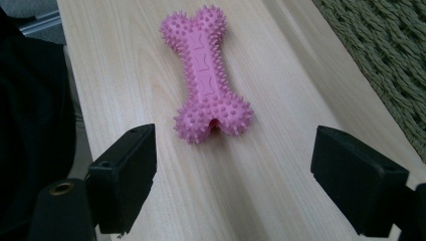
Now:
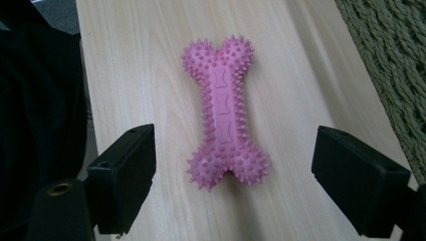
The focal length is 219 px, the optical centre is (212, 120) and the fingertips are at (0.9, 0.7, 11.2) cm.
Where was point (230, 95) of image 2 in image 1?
[208, 54]
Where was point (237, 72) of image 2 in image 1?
[212, 35]
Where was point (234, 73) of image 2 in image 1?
[209, 36]
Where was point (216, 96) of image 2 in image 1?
[195, 56]
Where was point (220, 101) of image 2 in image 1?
[199, 60]
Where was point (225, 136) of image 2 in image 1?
[207, 88]
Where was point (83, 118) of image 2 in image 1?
[71, 114]
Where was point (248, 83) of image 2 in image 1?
[225, 50]
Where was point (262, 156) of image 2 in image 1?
[244, 102]
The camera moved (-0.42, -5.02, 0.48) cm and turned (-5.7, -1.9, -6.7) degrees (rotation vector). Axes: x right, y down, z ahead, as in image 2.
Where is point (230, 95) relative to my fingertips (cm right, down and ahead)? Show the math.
Same point in image 1: (208, 54)
Lens distortion: small
With the camera's turn undone = (208, 54) rotated by (5.7, 1.9, 6.7) degrees = (225, 30)
Parallax in y = 30 - 95 = -65 px
Pixels from centre = 30 - 120 = -90 px
Depth = (focal length * move down - pixels from centre * move ahead) / parallax = (219 * (-5.02) - (-90) * 0.48) / (-65) = (-1099.38 - (-43.2)) / (-65) = -1056.18 / (-65) = 16.2 cm
Right of the camera = (x - centre x) * depth / focal length = (230 - 212) * 16.2 / 219 = 1.3 cm
Down from the camera = (y - centre y) * depth / focal length = (95 - 120) * 16.2 / 219 = -1.8 cm
From the fingertips = (right, down, depth) - fingertips = (1.3, -1.8, 16.2) - (0.9, 0.7, 11.2) = (0.4, -2.5, 5.0) cm
Would the fingertips close on that exact spot? no
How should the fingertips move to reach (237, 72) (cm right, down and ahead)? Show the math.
Same point in image 1: (212, 35)
Lens distortion: small
With the camera's turn undone = (212, 35) rotated by (5.7, 1.9, 6.7) degrees = (231, 10)
Parallax in y = 10 - 72 = -62 px
Pixels from centre = 10 - 120 = -110 px
Depth = (focal length * move down - pixels from centre * move ahead) / parallax = (219 * (-5.02) - (-110) * 0.48) / (-62) = (-1099.38 - (-52.8)) / (-62) = -1046.58 / (-62) = 16.9 cm
Right of the camera = (x - centre x) * depth / focal length = (237 - 212) * 16.9 / 219 = 1.9 cm
Down from the camera = (y - centre y) * depth / focal length = (72 - 120) * 16.9 / 219 = -3.7 cm
From the fingertips = (right, down, depth) - fingertips = (1.9, -3.7, 16.9) - (0.9, 0.7, 11.2) = (1.0, -4.4, 5.7) cm
Would the fingertips close on that exact spot? no
